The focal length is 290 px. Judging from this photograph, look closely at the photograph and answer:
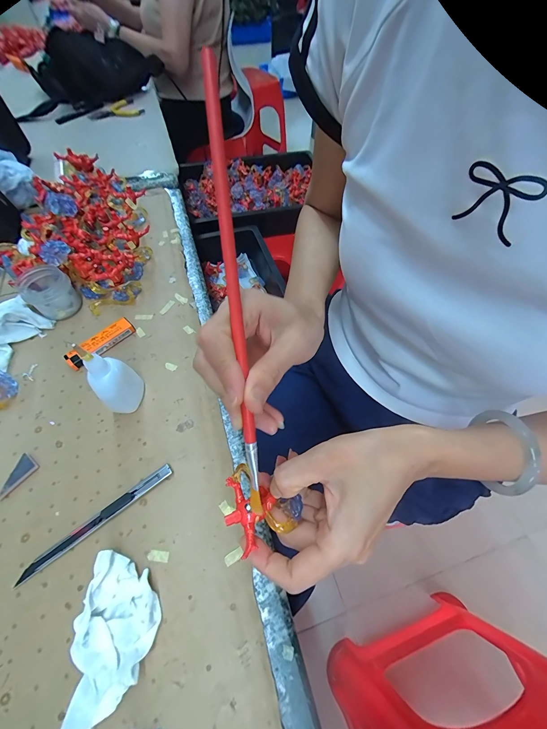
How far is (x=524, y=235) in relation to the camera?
16.0cm

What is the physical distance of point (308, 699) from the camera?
0.21m

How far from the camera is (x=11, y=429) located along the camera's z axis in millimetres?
304

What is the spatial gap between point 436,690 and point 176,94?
190.8 cm

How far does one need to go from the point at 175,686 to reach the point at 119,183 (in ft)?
2.26

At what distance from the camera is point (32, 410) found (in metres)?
0.32

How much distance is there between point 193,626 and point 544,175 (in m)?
0.36

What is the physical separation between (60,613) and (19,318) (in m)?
0.32

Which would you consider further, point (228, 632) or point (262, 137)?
point (262, 137)

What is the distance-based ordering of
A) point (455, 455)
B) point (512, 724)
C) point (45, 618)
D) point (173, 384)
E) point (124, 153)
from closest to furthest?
point (455, 455) < point (45, 618) < point (173, 384) < point (512, 724) < point (124, 153)

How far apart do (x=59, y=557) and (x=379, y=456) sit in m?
0.27

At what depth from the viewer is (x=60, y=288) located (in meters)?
0.36

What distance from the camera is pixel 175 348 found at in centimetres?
35.4

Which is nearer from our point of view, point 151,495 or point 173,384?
point 151,495

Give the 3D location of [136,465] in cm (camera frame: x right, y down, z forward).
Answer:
(-13.3, 9.8, 28.5)

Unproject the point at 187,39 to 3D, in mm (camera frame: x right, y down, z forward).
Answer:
(-268, -1012, 914)

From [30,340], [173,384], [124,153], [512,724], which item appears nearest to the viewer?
[173,384]

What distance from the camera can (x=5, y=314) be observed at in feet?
1.14

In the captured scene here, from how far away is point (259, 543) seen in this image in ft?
0.65

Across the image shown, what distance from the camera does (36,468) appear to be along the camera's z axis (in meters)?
0.28

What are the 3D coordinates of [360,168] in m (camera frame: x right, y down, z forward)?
(0.063, -0.142, 0.212)

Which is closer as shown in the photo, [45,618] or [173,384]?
[45,618]

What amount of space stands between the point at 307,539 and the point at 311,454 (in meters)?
0.06
